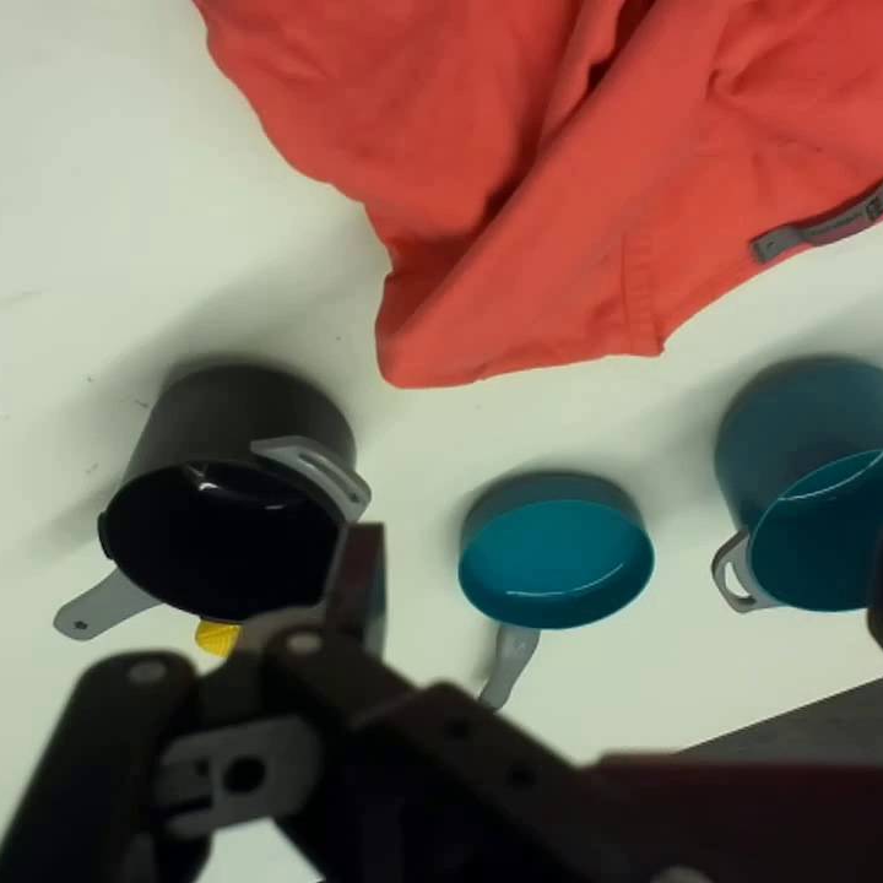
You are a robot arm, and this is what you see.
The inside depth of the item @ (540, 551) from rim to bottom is 2 cm.
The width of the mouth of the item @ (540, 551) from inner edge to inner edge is 10 cm.
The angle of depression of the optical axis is 50 degrees.
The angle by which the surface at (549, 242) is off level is 22 degrees.
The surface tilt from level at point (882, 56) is 15 degrees.
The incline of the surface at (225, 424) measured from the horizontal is 83 degrees.
